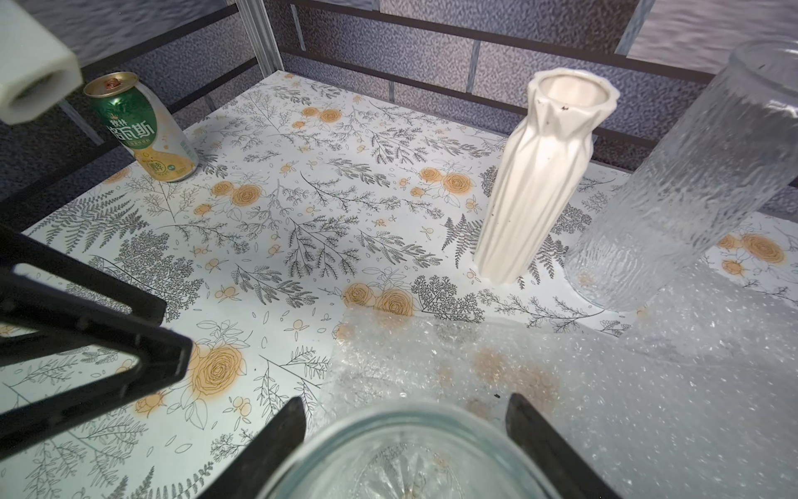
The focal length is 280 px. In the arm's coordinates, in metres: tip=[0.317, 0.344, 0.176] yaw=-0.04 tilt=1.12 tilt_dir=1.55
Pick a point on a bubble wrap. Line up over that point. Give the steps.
Bubble wrap: pixel (671, 404)
Going straight down, the gripper lands at: (409, 453)
Gap right in the picture ~ 0.224 m
Gap up in the picture ~ 0.034 m
Picture right, in the arm's axes = (cos(yaw), sin(yaw)) = (cos(-0.04), sin(-0.04)) = (0.999, -0.040)
Picture up, in the arm's axes = (-sin(yaw), cos(yaw)) = (0.040, 0.999)
Move = gap right * picture right + gap up * picture up = 0.224 * (0.999, -0.040) + 0.034 * (0.040, 0.999) = (0.225, 0.025) m
Target = tip + move = (0.317, 0.344) + (0.225, 0.025) = (0.542, 0.369) m
Distance to move = sqrt(0.225**2 + 0.025**2) = 0.226 m
Lined up before the move (within 0.02 m)? 0.226 >= 0.02, so no
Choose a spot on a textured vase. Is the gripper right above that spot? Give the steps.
Textured vase: pixel (547, 154)
Going straight down, the gripper lands at: (409, 453)
Gap right in the picture ~ 0.095 m
Gap up in the picture ~ 0.148 m
Picture right, in the arm's axes = (cos(yaw), sin(yaw)) = (cos(-0.04), sin(-0.04)) = (0.999, -0.040)
Picture up, in the arm's axes = (-sin(yaw), cos(yaw)) = (0.040, 0.999)
Move = gap right * picture right + gap up * picture up = 0.095 * (0.999, -0.040) + 0.148 * (0.040, 0.999) = (0.101, 0.144) m
Target = tip + move = (0.317, 0.344) + (0.101, 0.144) = (0.418, 0.488) m
Distance to move = sqrt(0.101**2 + 0.144**2) = 0.176 m
Lined up (within 0.02 m)? 0.176 >= 0.02, so no
